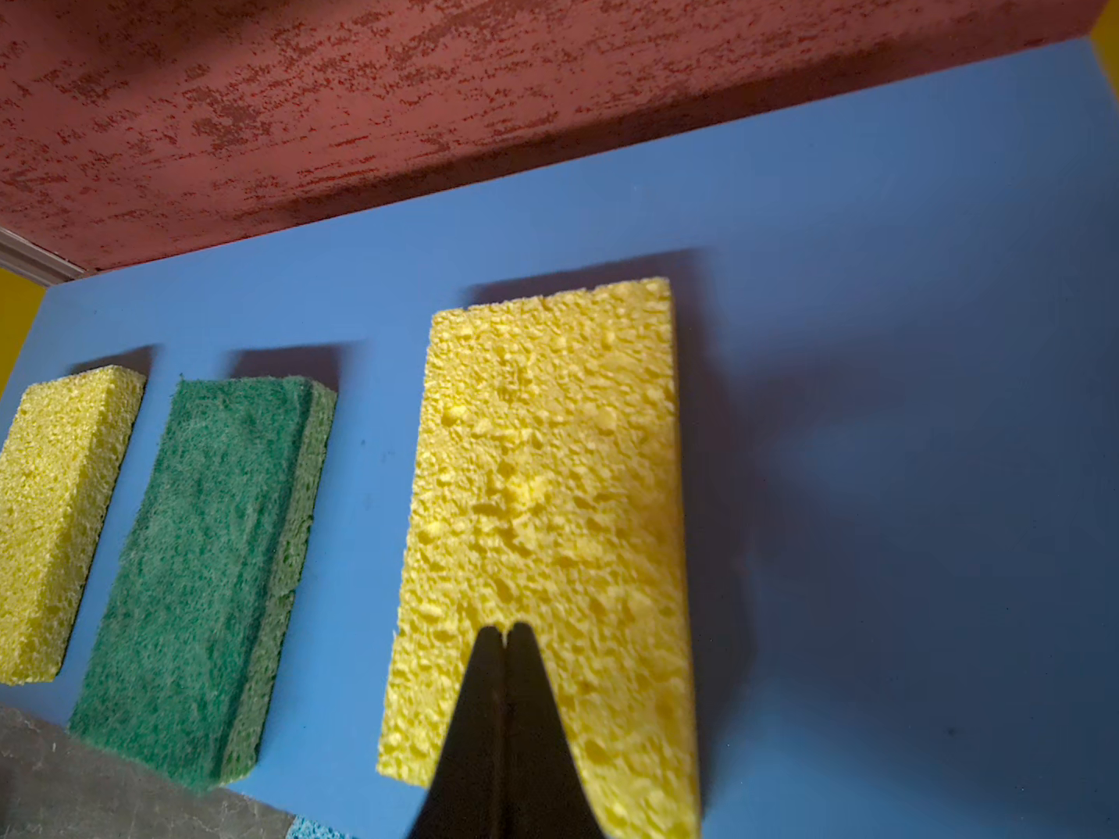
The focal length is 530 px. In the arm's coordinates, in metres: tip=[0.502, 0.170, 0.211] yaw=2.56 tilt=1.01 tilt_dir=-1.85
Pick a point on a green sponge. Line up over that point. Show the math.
Green sponge: pixel (219, 558)
Going straight down, the gripper lands at: (553, 654)
Error right in the image ~ -0.112 m
Error up in the image ~ 0.027 m
Image right, in the arm's axes = (cos(yaw), sin(yaw)) = (cos(2.56), sin(2.56)) = (-0.836, 0.549)
Image up, in the arm's axes = (-sin(yaw), cos(yaw)) = (-0.549, -0.836)
Move = error right * image right + error up * image up = -0.112 * (-0.836, 0.549) + 0.027 * (-0.549, -0.836) = (0.079, -0.084) m
Target = tip + move = (0.502, 0.170) + (0.079, -0.084) = (0.581, 0.086) m
Length of the move = sqrt(0.079**2 + (-0.084)**2) = 0.115 m
Lined up before moving (within 0.02 m)? 0.115 >= 0.02, so no
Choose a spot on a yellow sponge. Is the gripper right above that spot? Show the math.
Yellow sponge: pixel (547, 519)
Going straight down, the gripper lands at: (553, 654)
Error right in the image ~ 0.000 m
Error up in the image ~ 0.029 m
Image right, in the arm's axes = (cos(yaw), sin(yaw)) = (cos(2.56), sin(2.56)) = (-0.836, 0.549)
Image up, in the arm's axes = (-sin(yaw), cos(yaw)) = (-0.549, -0.836)
Move = error right * image right + error up * image up = 0.000 * (-0.836, 0.549) + 0.029 * (-0.549, -0.836) = (-0.016, -0.024) m
Target = tip + move = (0.502, 0.170) + (-0.016, -0.024) = (0.486, 0.146) m
Length of the move = sqrt((-0.016)**2 + (-0.024)**2) = 0.029 m
Lined up (within 0.02 m)? 0.029 >= 0.02, so no
